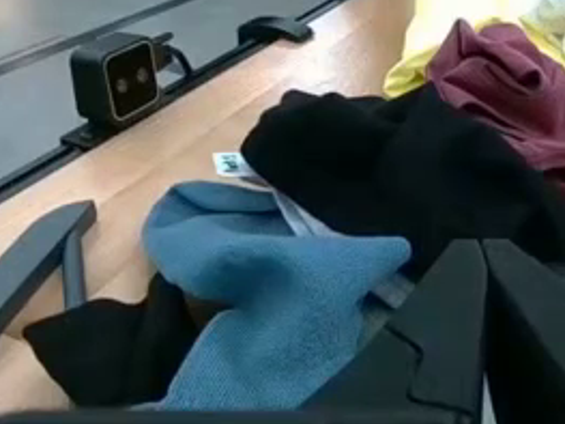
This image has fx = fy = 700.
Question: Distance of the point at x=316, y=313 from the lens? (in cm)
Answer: Around 26.0 centimeters

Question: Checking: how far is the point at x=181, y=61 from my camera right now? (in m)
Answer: Around 0.534 meters

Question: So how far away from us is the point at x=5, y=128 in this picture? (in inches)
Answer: Around 83.7 inches

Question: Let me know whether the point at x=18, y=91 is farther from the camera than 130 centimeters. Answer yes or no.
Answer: Yes

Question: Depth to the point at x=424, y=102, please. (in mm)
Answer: Around 310 millimeters

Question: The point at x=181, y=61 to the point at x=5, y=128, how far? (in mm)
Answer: Around 1743 millimeters

